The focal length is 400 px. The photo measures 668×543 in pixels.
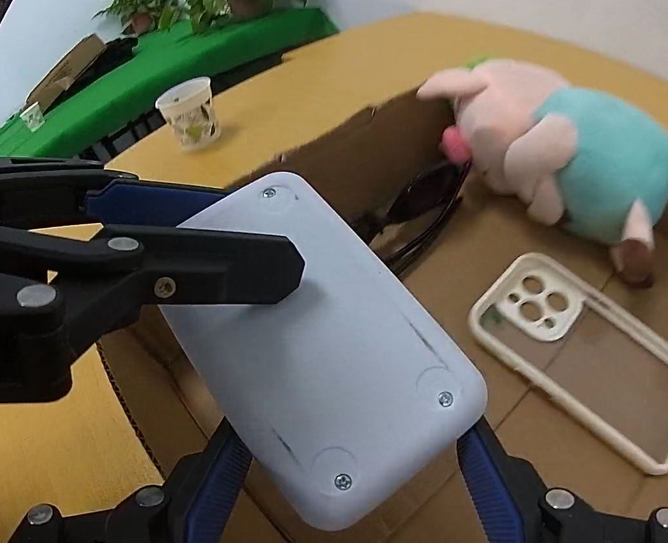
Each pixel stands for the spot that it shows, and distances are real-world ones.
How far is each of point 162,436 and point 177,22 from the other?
2.02 meters

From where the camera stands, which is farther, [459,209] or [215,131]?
[215,131]

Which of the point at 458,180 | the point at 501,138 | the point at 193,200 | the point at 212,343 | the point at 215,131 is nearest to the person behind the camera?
the point at 212,343

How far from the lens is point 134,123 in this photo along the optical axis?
3.060 feet

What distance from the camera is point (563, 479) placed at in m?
0.15

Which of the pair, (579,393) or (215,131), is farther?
(215,131)

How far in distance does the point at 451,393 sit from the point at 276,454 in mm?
49

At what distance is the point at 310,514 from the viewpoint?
3.50 inches

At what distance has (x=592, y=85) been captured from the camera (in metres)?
0.44

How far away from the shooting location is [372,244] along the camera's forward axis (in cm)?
28.2

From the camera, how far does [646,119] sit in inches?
7.09

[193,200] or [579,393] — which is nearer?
[193,200]

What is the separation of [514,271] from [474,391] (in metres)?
0.15

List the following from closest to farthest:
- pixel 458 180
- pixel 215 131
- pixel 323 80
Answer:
1. pixel 458 180
2. pixel 215 131
3. pixel 323 80

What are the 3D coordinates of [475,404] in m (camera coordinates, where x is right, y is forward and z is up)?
(0.039, 0.101, -0.036)

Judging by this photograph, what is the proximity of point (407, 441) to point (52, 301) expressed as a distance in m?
0.09

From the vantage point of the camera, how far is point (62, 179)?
0.377 feet

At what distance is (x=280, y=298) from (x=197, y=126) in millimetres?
395

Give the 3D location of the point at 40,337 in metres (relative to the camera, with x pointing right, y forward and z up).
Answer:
(-0.045, 0.048, -0.009)

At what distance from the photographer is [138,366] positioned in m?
0.19

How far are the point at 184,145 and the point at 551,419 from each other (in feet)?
1.53

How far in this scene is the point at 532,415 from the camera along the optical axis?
18.1 cm

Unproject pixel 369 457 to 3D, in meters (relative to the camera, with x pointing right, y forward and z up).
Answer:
(0.009, 0.093, -0.047)
